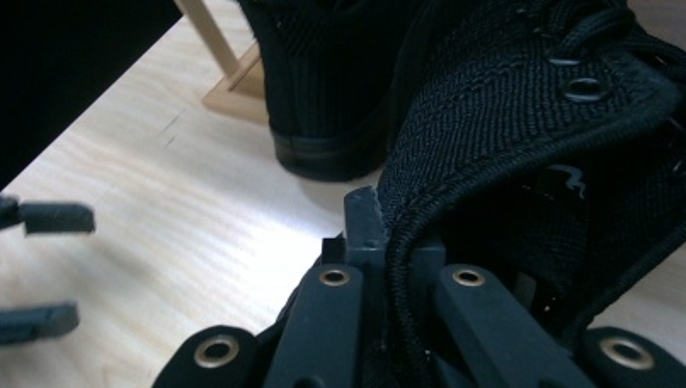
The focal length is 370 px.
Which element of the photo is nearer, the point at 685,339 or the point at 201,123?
the point at 685,339

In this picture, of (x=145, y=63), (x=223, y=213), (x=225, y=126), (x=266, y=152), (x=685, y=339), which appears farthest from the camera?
(x=145, y=63)

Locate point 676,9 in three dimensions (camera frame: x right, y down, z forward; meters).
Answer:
(0.241, -0.133, 0.263)

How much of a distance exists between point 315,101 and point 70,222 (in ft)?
0.629

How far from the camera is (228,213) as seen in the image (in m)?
0.286

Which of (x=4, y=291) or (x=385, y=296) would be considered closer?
(x=385, y=296)

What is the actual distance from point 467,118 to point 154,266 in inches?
10.57

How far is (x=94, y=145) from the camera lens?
0.395 m

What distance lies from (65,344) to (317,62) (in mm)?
266

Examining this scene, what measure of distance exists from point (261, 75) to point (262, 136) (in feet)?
0.255

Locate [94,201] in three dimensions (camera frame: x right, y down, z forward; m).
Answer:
(-0.231, 0.007, 0.344)

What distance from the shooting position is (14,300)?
0.305 meters

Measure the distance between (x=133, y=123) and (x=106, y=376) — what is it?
257mm

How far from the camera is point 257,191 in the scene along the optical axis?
28.9 centimetres

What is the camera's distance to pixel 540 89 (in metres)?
0.083

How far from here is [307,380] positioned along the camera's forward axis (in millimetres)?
49

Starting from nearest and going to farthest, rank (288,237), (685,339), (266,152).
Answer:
1. (685,339)
2. (288,237)
3. (266,152)

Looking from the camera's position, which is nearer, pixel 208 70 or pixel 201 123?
pixel 201 123

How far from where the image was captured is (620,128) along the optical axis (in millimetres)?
71

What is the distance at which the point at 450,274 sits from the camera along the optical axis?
7.2 centimetres

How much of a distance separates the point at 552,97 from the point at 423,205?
0.037 m

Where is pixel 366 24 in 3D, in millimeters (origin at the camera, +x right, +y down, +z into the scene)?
(14, -97, 210)

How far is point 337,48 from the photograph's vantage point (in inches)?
7.88
